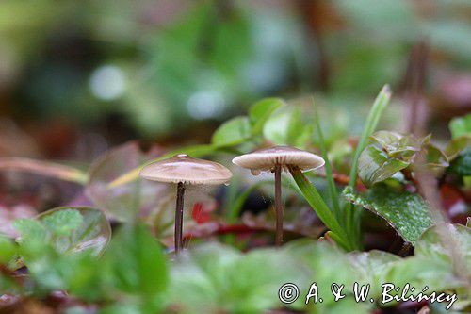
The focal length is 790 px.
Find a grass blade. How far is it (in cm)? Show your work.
Position in the image: (360, 147)
Opposite edges: (349, 232), (384, 85)
Size in the image = sqrt((384 - 349)**2 + (232 - 85)**2) = 151 px
Physical size ~ 5.6 cm
Depth = focal length * physical size / size in the image = 790 * 5.6 / 151 = 29.3 cm
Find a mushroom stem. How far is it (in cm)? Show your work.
Position in the image: (278, 206)
Opposite edges: (278, 164), (279, 245)
Size in the image = sqrt((279 - 278)**2 + (245 - 164)**2) = 81 px
Physical size ~ 2.7 cm
Depth = focal length * physical size / size in the image = 790 * 2.7 / 81 = 26.3 cm
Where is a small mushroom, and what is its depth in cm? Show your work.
Position in the image: (184, 177)
Opposite edges: (175, 251), (202, 159)
Size in the image = sqrt((202 - 175)**2 + (251 - 159)**2) = 96 px
Physical size ~ 2.9 cm
Depth = focal length * physical size / size in the image = 790 * 2.9 / 96 = 23.9 cm
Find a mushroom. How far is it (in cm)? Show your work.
Position in the image: (276, 166)
Opposite edges: (276, 244), (280, 146)
Size in the image = sqrt((280 - 276)**2 + (244 - 146)**2) = 98 px
Physical size ~ 3.1 cm
Depth = focal length * physical size / size in the image = 790 * 3.1 / 98 = 25.0 cm
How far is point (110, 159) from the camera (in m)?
0.343
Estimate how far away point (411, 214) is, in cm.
27.1
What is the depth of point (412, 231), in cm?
26.1
